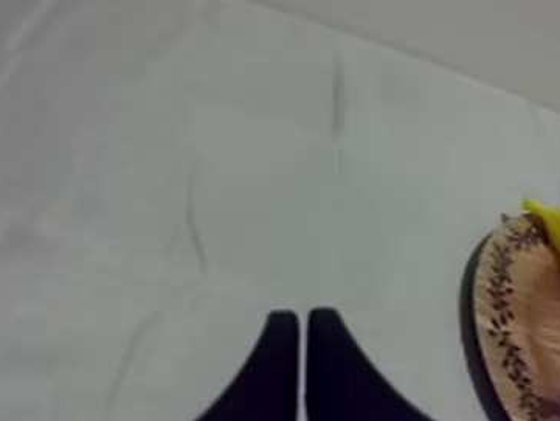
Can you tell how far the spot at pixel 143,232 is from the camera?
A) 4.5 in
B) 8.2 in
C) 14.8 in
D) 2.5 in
C)
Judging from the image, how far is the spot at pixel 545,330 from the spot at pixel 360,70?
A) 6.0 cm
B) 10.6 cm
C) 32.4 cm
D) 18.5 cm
C)
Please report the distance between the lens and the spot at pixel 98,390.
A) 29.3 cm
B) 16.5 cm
A)
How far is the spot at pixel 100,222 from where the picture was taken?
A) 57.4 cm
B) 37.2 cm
B)
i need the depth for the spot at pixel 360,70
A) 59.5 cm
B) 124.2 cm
A)
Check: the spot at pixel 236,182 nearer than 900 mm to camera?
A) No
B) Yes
B)
